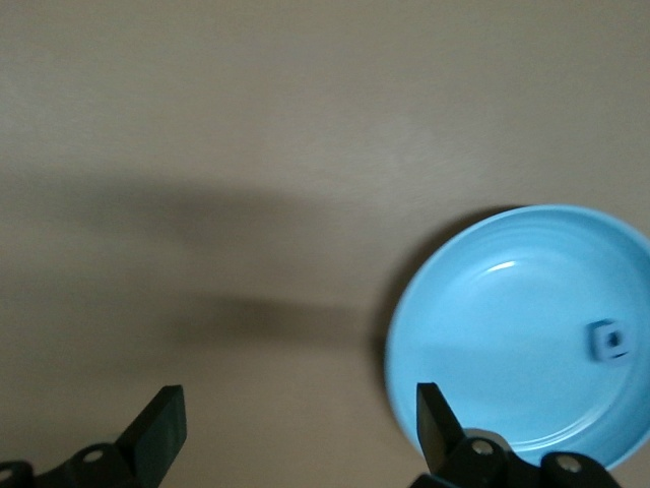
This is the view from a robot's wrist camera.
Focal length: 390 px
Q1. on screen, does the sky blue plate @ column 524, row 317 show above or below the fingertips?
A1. The sky blue plate @ column 524, row 317 appears above the fingertips in the camera image.

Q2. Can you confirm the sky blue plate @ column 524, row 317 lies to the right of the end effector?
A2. yes

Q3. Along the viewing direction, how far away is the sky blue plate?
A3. 27.2 cm or so.

